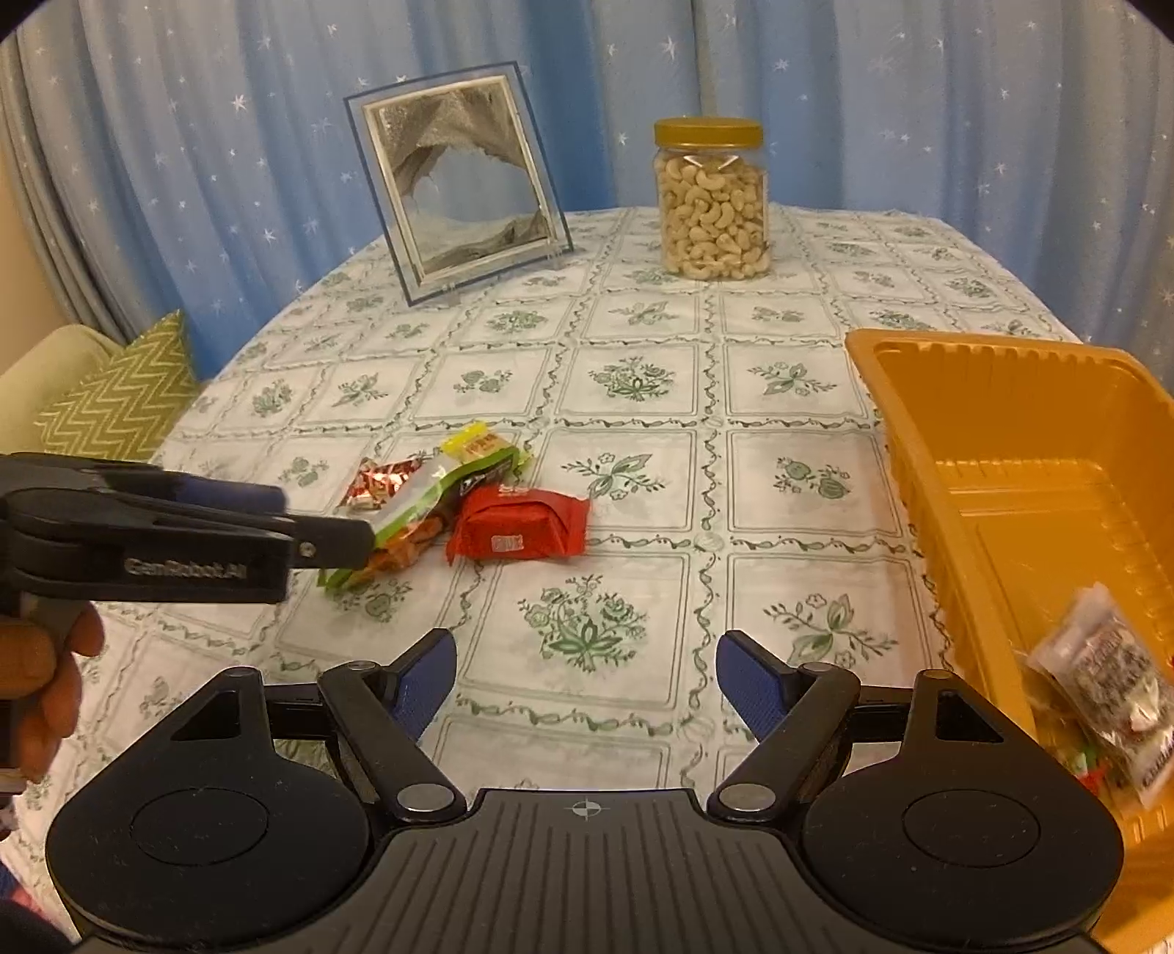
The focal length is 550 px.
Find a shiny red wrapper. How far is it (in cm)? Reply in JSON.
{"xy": [380, 481], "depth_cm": 27.5}
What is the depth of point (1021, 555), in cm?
19.5
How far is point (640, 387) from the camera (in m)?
0.32
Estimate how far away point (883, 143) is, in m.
0.52
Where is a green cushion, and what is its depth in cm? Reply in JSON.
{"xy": [125, 395], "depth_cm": 68.0}
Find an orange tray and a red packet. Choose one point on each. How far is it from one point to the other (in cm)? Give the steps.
Orange tray: at (1026, 470), depth ≈ 22.7 cm
Red packet: at (522, 526), depth ≈ 22.8 cm
Difference in the image plane ≈ 26.7 cm
Depth difference = 22.8 - 22.7 = 0.1 cm
Straight-line distance = √(difference in the image plane² + depth difference²) = √(26.7² + 0.1²) = 26.7 cm
